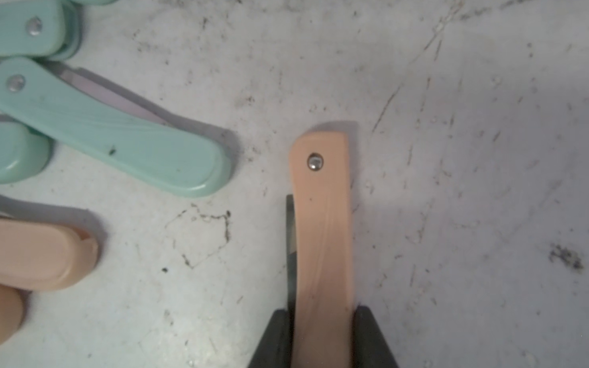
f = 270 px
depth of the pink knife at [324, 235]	91 millimetres.
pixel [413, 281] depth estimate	97 millimetres.
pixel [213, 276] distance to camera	106 millimetres.
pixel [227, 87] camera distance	109 millimetres.
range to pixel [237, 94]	109 millimetres.
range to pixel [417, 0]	101 millimetres.
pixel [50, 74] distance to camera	109 millimetres.
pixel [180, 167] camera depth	100 millimetres.
